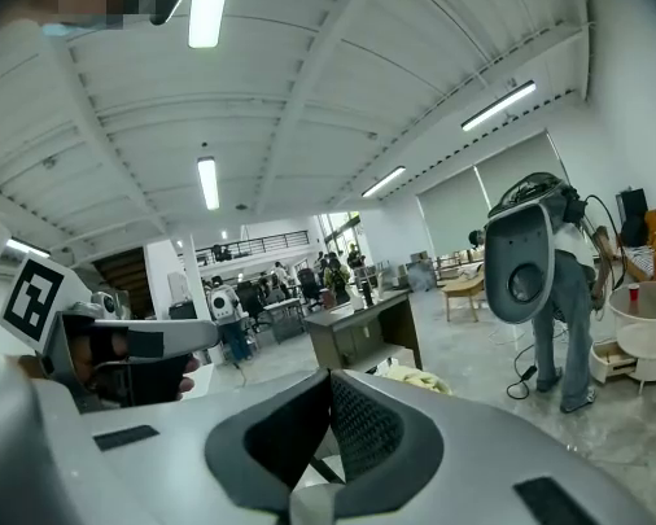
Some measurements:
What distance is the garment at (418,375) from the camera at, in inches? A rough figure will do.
13 in
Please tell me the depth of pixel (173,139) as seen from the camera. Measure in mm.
1609 mm
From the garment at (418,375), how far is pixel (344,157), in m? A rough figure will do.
3.36 m
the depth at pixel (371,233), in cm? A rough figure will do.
535 cm
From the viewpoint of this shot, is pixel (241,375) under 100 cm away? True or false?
False
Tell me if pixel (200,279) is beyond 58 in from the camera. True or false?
True
